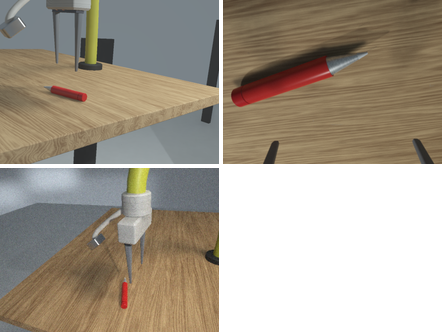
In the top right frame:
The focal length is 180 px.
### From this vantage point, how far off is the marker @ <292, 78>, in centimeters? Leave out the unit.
14.4

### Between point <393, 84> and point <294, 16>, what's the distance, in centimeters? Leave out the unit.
10.9

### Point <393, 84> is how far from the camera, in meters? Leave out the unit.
0.174

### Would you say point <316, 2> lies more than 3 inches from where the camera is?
Yes.

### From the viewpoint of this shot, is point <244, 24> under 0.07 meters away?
No.

